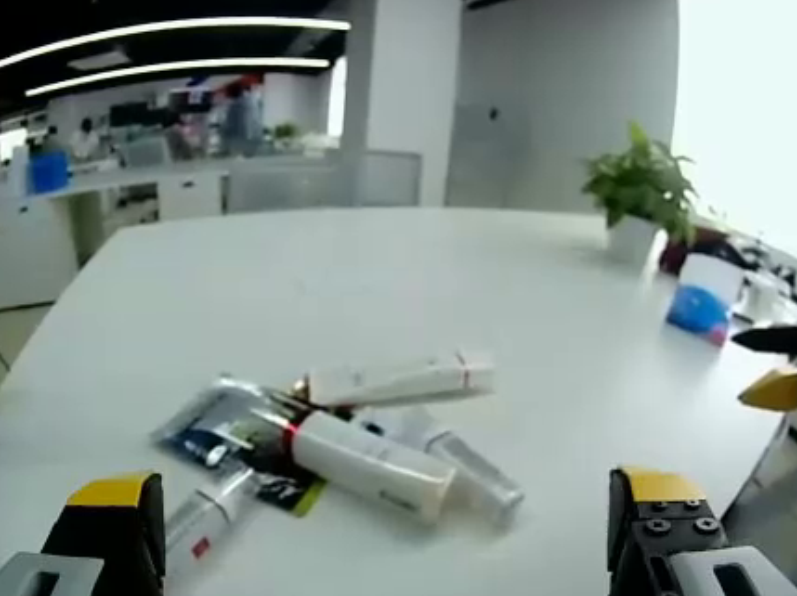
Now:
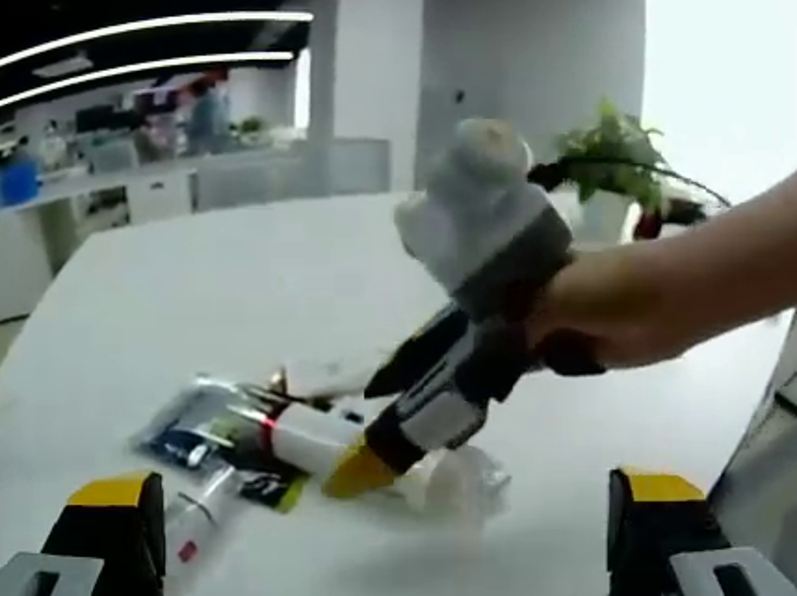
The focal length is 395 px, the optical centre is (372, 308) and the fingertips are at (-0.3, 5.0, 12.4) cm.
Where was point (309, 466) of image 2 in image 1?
[327, 473]
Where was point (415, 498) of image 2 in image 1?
[429, 510]
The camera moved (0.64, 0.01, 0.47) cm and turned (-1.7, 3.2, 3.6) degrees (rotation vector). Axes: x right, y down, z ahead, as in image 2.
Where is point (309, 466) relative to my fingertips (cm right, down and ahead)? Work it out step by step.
Match in image 1: (327, 473)
Lens distortion: small
With the camera's turn undone = (327, 473) rotated by (1.7, -3.2, -3.6) degrees = (315, 464)
Shift in x = 315 - 309 = 6 px, too small to triangulate
Depth by eye ~ 26.5 cm
Right of the camera ~ -4.6 cm
Down from the camera ~ 11.4 cm
From the fingertips = (right, down, depth) - fingertips = (-4.6, 11.4, 26.5) - (-0.3, 5.0, 12.4) = (-4.3, 6.4, 14.1) cm
Between the fingers? no
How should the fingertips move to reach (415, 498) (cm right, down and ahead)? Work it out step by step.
Match in image 1: (429, 510)
Lens distortion: too large to triangulate
Depth by eye ~ 24.5 cm
Right of the camera ~ 2.9 cm
Down from the camera ~ 12.9 cm
From the fingertips = (right, down, depth) - fingertips = (2.9, 12.9, 24.5) - (-0.3, 5.0, 12.4) = (3.2, 7.9, 12.1) cm
Between the fingers? no
